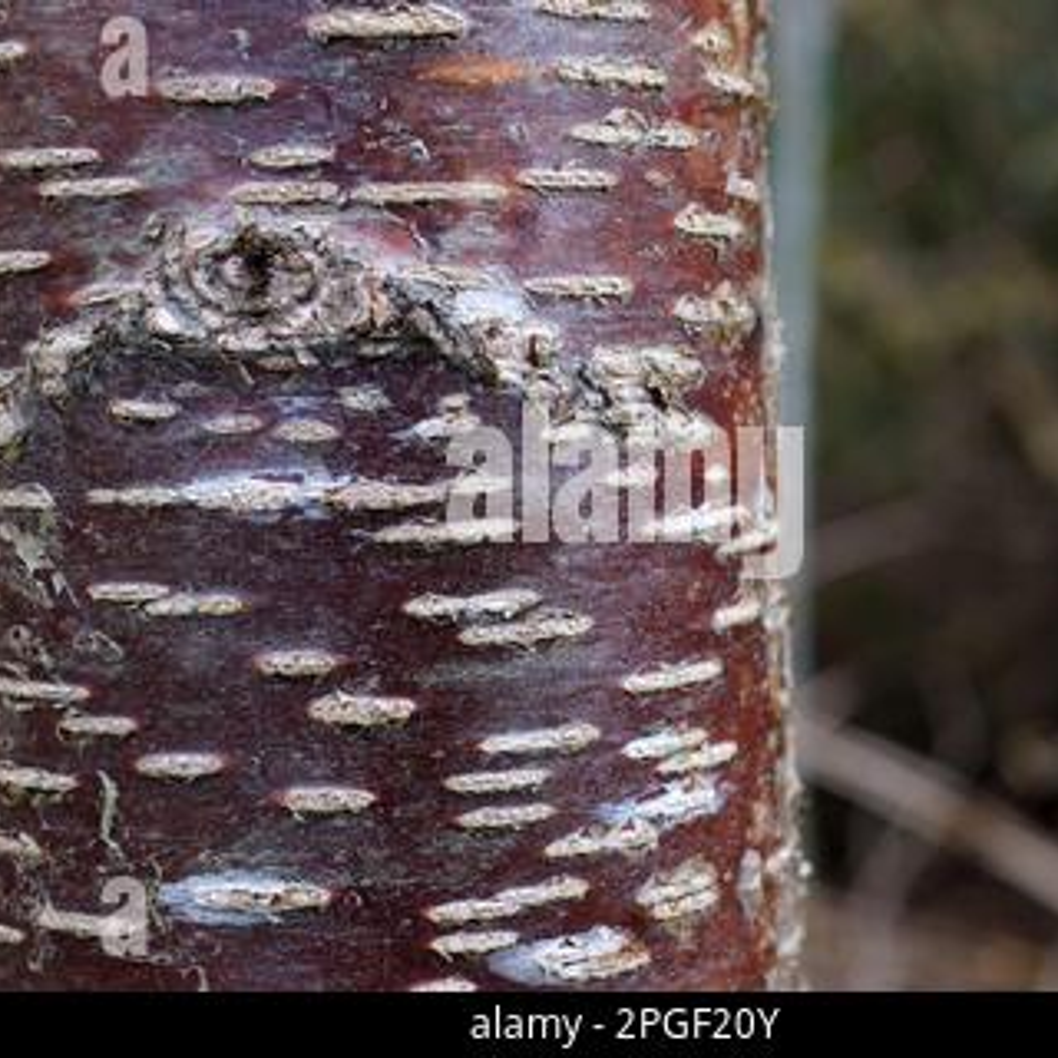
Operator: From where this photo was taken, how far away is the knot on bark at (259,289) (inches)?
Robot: roughly 14.1 in
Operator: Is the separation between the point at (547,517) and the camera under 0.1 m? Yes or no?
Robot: no
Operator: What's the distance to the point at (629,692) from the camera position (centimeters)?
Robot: roughly 37.8 cm
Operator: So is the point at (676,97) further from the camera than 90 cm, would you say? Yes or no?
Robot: no
